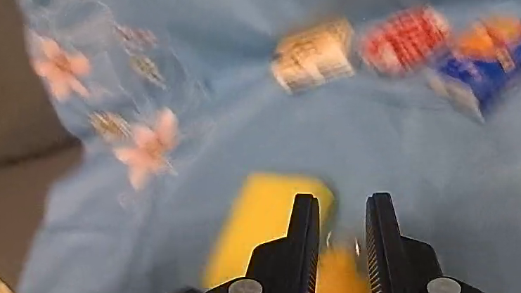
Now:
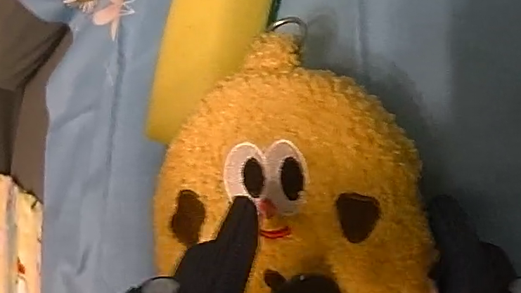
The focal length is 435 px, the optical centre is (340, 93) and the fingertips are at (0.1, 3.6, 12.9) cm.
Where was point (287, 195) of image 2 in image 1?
out of view
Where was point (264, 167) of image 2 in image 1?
out of view
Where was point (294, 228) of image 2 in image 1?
out of view
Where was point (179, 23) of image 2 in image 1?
[252, 213]
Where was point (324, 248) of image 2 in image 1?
out of view
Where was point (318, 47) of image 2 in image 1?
[365, 261]
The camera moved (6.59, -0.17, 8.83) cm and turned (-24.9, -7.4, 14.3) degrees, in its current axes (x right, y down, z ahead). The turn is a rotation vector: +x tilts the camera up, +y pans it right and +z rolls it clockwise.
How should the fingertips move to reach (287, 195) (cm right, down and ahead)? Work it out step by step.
Match in image 1: out of view, so can't triangulate
Depth by eye ≈ 12.5 cm
Right of the camera = (x − centre x) × depth ÷ focal length = (287 − 340) × 12.5 ÷ 435 = -1.5 cm
Down from the camera = (y − centre y) × depth ÷ focal length = (195 − 93) × 12.5 ÷ 435 = 2.9 cm
Offset = (right, down, depth) − fingertips = (-1.5, 2.9, 12.5) − (0.1, 3.6, 12.9) = (-1.6, -0.7, -0.4) cm
Would closing now pinch that exact spot? yes
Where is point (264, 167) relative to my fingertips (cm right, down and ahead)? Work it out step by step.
Match in image 1: out of view, so can't triangulate
Depth by eye ≈ 13.1 cm
Right of the camera = (x − centre x) × depth ÷ focal length = (264 − 340) × 13.1 ÷ 435 = -2.3 cm
Down from the camera = (y − centre y) × depth ÷ focal length = (167 − 93) × 13.1 ÷ 435 = 2.2 cm
Offset = (right, down, depth) − fingertips = (-2.3, 2.2, 13.1) − (0.1, 3.6, 12.9) = (-2.4, -1.4, 0.2) cm
Would closing now pinch that exact spot? maybe
